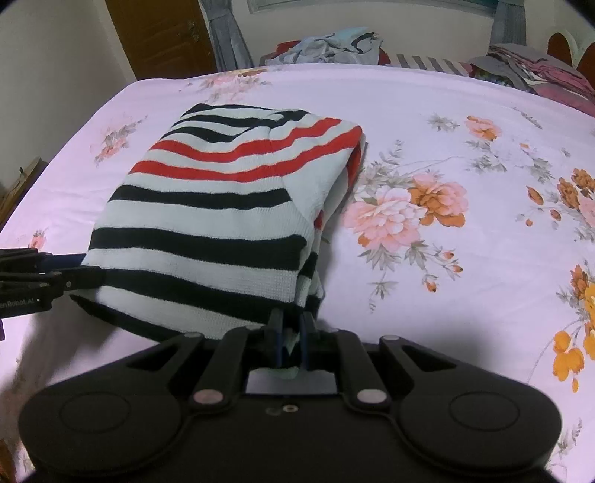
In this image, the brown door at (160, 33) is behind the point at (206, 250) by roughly 123.1 cm.
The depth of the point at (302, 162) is 22.2 cm.
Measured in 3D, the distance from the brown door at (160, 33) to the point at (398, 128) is 220.7 cm.
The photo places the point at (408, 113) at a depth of 33.0 cm.
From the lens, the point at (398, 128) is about 31.1 cm away.
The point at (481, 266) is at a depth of 19.3 cm.
